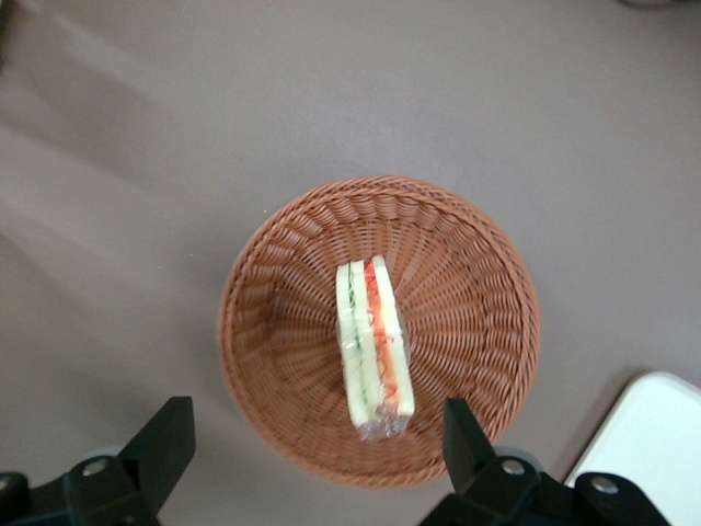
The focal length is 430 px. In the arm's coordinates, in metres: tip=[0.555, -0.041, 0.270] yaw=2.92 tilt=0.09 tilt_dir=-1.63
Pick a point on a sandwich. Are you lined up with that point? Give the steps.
Sandwich: at (372, 341)
Where the gripper would land: (341, 310)
Error right in the picture ≈ 0.025 m
Error up in the picture ≈ -0.022 m
Picture right, in the arm's axes = (cos(yaw), sin(yaw)) = (cos(2.92), sin(2.92)) = (-0.976, 0.220)
Picture up, in the arm's axes = (-sin(yaw), cos(yaw)) = (-0.220, -0.976)
Move = error right * picture right + error up * picture up = 0.025 * (-0.976, 0.220) + (-0.022) * (-0.220, -0.976) = (-0.020, 0.027) m
Target = tip + move = (0.555, -0.041) + (-0.020, 0.027) = (0.535, -0.014) m
Distance to move = sqrt((-0.020)^2 + 0.027^2) = 0.034 m
Lined up (within 0.02 m)? 0.034 >= 0.02, so no
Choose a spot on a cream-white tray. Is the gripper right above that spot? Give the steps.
Cream-white tray: at (647, 438)
Where the gripper would land: (341, 310)
Error right in the picture ≈ 0.319 m
Error up in the picture ≈ -0.152 m
Picture right, in the arm's axes = (cos(yaw), sin(yaw)) = (cos(2.92), sin(2.92)) = (-0.976, 0.220)
Picture up, in the arm's axes = (-sin(yaw), cos(yaw)) = (-0.220, -0.976)
Move = error right * picture right + error up * picture up = 0.319 * (-0.976, 0.220) + (-0.152) * (-0.220, -0.976) = (-0.278, 0.219) m
Target = tip + move = (0.555, -0.041) + (-0.278, 0.219) = (0.277, 0.178) m
Distance to move = sqrt((-0.278)^2 + 0.219^2) = 0.354 m
Lined up (within 0.02 m)? 0.354 >= 0.02, so no
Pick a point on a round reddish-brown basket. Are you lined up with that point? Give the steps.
Round reddish-brown basket: at (273, 330)
Where the gripper would land: (341, 310)
Error right in the picture ≈ -0.073 m
Error up in the picture ≈ -0.032 m
Picture right, in the arm's axes = (cos(yaw), sin(yaw)) = (cos(2.92), sin(2.92)) = (-0.976, 0.220)
Picture up, in the arm's axes = (-sin(yaw), cos(yaw)) = (-0.220, -0.976)
Move = error right * picture right + error up * picture up = -0.073 * (-0.976, 0.220) + (-0.032) * (-0.220, -0.976) = (0.078, 0.015) m
Target = tip + move = (0.555, -0.041) + (0.078, 0.015) = (0.633, -0.026) m
Distance to move = sqrt(0.078^2 + 0.015^2) = 0.079 m
Lined up (within 0.02 m)? 0.079 >= 0.02, so no
